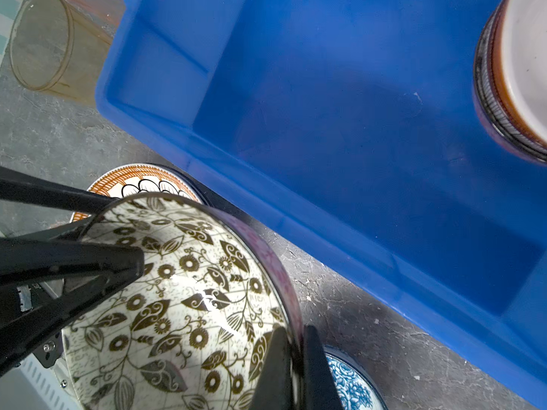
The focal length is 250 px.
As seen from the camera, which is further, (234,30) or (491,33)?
(234,30)

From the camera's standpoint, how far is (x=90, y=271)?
112mm

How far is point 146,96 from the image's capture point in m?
0.232

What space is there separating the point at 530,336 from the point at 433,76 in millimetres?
191

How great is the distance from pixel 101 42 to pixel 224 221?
0.853 ft

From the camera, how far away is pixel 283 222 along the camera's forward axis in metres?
0.151

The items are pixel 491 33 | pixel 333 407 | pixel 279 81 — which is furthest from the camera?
pixel 279 81

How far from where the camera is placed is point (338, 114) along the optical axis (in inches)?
8.98

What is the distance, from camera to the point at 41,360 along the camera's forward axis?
1.232 feet

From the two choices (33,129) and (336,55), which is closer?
(336,55)

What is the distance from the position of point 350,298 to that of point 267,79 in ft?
0.707

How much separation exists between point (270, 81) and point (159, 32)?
0.326 ft

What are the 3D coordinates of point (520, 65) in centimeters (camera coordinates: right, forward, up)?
(11.7, 10.7, 6.1)

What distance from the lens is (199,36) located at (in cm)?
24.5

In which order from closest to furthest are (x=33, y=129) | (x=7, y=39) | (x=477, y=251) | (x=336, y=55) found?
1. (x=477, y=251)
2. (x=336, y=55)
3. (x=33, y=129)
4. (x=7, y=39)

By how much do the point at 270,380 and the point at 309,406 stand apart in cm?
1.3

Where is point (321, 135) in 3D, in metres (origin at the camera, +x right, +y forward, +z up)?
(0.046, 0.234, 0.062)

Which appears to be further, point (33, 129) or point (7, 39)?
point (7, 39)

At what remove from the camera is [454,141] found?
19.2 cm

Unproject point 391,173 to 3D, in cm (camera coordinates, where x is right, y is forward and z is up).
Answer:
(10.4, 21.1, 2.6)

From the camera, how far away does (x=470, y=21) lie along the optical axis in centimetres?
18.7

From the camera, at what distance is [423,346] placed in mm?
207

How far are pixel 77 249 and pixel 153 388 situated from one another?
0.265 ft
